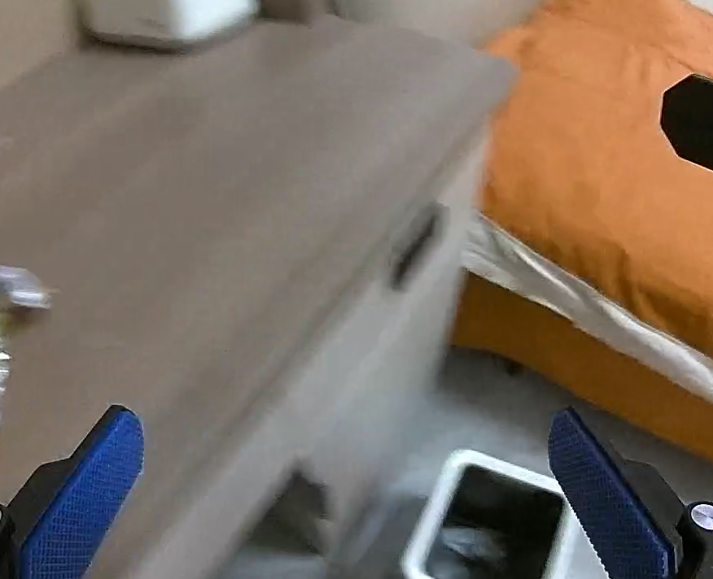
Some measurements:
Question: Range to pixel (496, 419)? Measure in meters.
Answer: 1.030 m

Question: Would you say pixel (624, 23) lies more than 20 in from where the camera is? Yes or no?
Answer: yes

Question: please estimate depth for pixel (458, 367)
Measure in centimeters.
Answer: 111.3 cm

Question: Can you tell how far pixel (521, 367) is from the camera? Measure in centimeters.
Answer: 110.5 cm

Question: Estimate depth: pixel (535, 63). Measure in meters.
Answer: 0.913 m

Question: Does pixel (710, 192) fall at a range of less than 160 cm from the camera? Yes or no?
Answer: yes

